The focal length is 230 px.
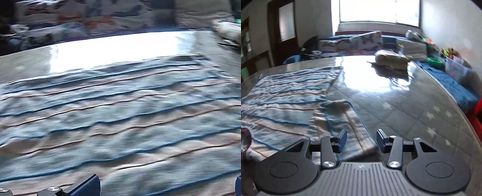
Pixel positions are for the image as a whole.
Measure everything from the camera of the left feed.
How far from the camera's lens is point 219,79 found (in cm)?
37.9

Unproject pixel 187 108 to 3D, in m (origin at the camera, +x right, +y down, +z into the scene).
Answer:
(0.093, 0.014, 0.314)

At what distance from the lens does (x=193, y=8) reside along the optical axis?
191.3 cm

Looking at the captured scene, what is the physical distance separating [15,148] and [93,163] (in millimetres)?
106

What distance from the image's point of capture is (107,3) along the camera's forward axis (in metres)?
1.78

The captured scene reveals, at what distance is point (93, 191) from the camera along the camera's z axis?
131mm

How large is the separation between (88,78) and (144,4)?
162.9 centimetres

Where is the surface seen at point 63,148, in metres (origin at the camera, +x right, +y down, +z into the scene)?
(-0.068, 0.057, 0.263)

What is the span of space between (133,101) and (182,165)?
13.8 centimetres

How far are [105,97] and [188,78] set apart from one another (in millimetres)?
146

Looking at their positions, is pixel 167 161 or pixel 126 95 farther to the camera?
pixel 126 95

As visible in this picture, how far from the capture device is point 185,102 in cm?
32.7

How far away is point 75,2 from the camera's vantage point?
67.92 inches

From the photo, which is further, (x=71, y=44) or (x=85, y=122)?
(x=71, y=44)

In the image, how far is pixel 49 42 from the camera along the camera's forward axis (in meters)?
1.60

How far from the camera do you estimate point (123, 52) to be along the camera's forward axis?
509 millimetres

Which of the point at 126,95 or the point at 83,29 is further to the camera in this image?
the point at 83,29

